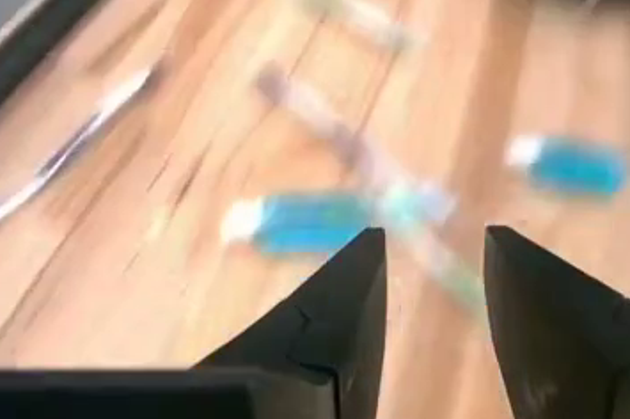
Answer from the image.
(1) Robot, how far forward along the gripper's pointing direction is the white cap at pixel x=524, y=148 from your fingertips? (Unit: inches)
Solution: 13.4in
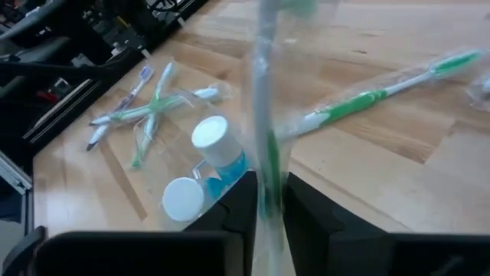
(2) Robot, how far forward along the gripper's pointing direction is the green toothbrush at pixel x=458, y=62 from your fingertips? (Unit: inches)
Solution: 4.1in
